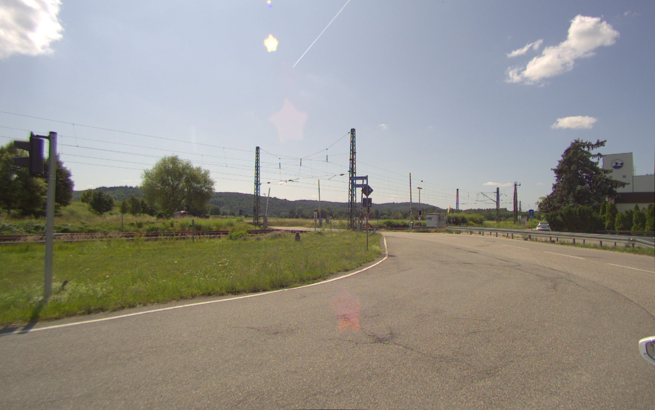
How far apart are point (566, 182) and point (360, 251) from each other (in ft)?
110

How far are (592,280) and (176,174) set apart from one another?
6536cm

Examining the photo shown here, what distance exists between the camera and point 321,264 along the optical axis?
10.3 m

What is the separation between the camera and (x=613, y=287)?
748 cm

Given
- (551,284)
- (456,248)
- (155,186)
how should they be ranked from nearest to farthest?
1. (551,284)
2. (456,248)
3. (155,186)

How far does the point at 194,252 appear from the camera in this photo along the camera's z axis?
49.9 feet

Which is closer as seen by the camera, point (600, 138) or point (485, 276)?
point (485, 276)

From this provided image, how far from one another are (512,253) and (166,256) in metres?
14.6

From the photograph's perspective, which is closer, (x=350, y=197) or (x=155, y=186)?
(x=350, y=197)

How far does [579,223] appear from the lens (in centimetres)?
3304

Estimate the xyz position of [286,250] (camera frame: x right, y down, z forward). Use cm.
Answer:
(-199, 190, 1535)

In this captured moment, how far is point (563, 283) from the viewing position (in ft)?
25.7

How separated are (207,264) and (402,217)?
70236mm

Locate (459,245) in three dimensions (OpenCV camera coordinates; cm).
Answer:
(699, 197, 1817)

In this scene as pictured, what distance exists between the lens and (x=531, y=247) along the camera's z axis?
18.1m

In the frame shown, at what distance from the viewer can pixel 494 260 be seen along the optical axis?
1209 cm

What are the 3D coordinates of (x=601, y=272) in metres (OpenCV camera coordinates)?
(8.03, 1.83, 9.95)

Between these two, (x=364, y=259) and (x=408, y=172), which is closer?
(x=364, y=259)

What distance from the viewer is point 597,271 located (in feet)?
32.8

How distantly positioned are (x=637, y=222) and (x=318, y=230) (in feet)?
90.8

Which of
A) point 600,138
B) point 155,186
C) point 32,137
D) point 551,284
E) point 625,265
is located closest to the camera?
point 32,137

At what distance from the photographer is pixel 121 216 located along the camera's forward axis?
128ft

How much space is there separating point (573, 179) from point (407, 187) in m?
17.7
